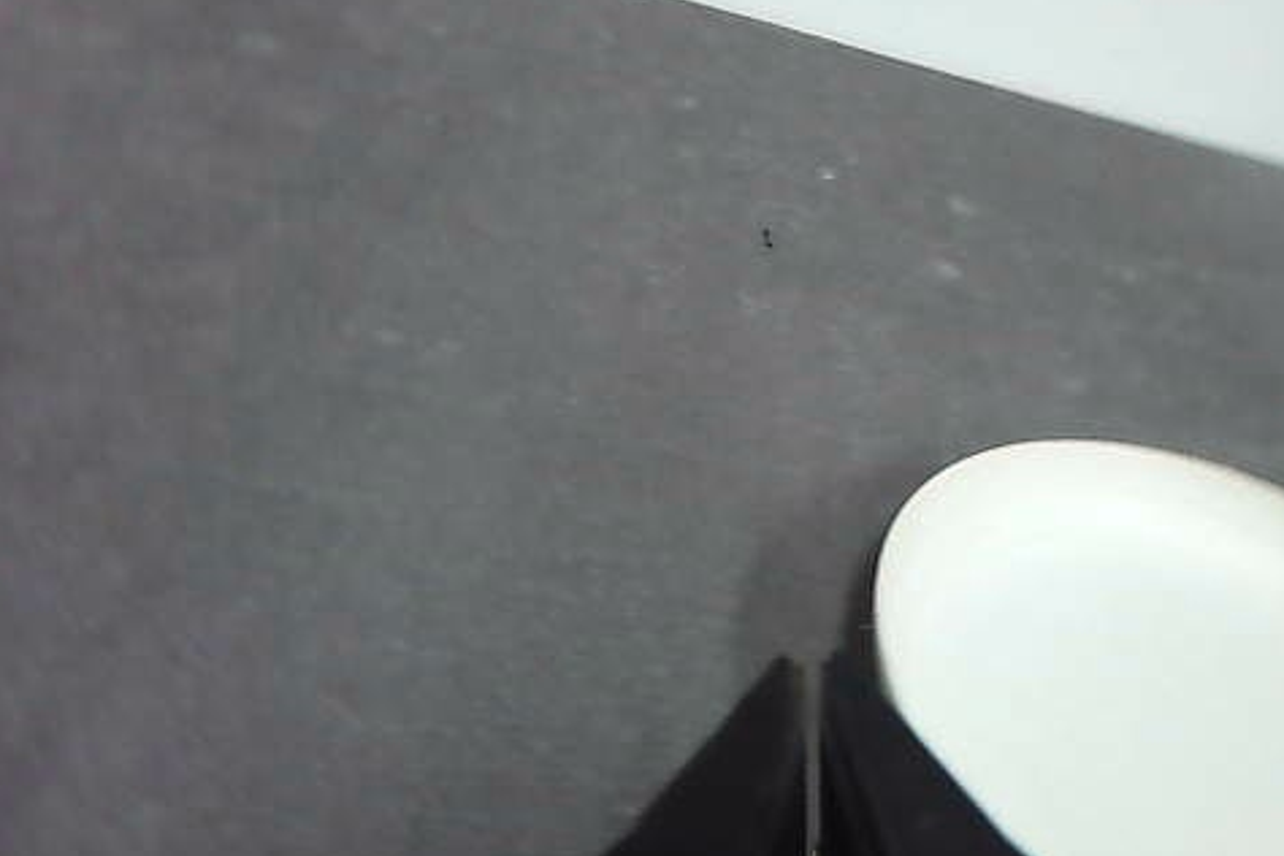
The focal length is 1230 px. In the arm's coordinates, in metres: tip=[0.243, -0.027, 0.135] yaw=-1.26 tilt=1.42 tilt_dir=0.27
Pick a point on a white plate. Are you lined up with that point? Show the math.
White plate: at (1260, 735)
Spot straight below the gripper: below the picture
Offset right in the picture ≈ 0.150 m
Offset up in the picture ≈ 0.142 m
Picture right, in the arm's axes = (cos(yaw), sin(yaw)) = (cos(-1.26), sin(-1.26)) = (0.306, -0.952)
Picture up, in the arm's axes = (-sin(yaw), cos(yaw)) = (0.952, 0.306)
Move = offset right × picture right + offset up × picture up = 0.150 × (0.306, -0.952) + 0.142 × (0.952, 0.306) = (0.181, -0.099) m
Target = tip + move = (0.243, -0.027) + (0.181, -0.099) = (0.424, -0.126) m
Distance to move = √(0.181² + (-0.099)²) = 0.206 m
Lined up (within 0.02 m)? 0.206 ≥ 0.02, so no
